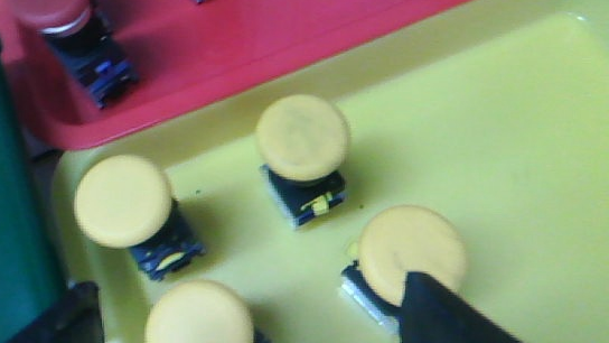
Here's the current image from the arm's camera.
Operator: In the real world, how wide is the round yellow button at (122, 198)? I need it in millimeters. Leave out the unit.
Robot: 37
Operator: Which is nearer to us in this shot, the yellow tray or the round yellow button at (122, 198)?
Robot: round yellow button
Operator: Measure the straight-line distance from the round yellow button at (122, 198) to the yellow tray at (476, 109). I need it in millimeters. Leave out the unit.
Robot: 199
